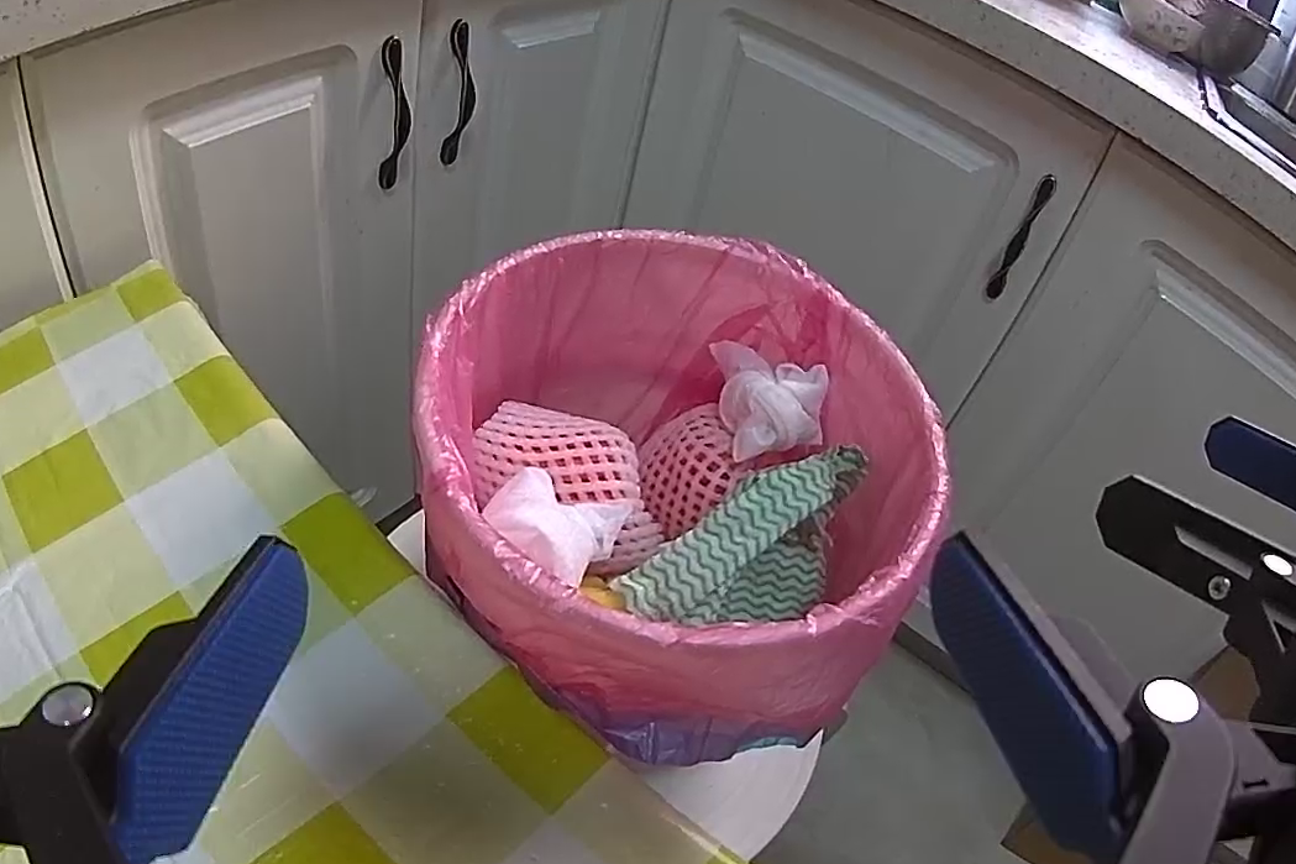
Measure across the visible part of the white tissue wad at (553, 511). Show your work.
Physical span: about 5.8 cm
Edges: (507, 479), (610, 550)
Apparent span = sqrt((610 - 507)^2 + (550 - 479)^2) = 125 px
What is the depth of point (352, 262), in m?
0.616
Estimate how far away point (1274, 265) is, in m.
0.443
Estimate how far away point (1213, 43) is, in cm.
66.9
